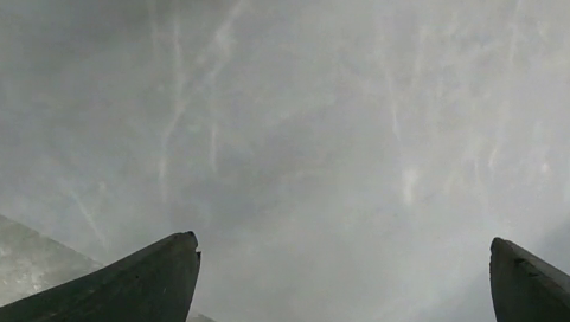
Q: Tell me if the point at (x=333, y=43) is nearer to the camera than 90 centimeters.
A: Yes
